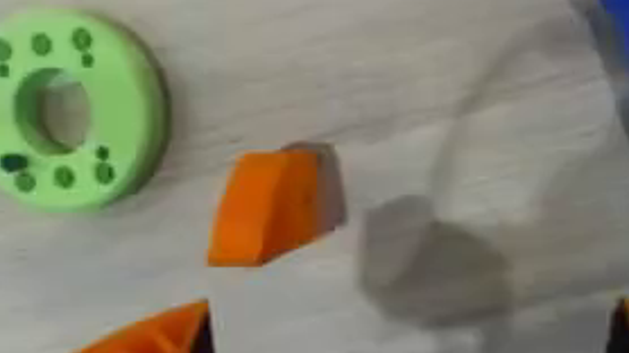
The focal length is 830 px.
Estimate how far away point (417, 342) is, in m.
0.375
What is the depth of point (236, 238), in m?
0.293
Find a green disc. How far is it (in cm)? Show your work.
Position in the image: (50, 46)
Endpoints: (65, 10), (65, 209)
Apparent size = 209 - 10 = 199 px
Real size ~ 8.6 cm
Depth = focal length * real size / apparent size = 830 * 8.6 / 199 = 35.9 cm
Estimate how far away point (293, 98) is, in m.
0.365
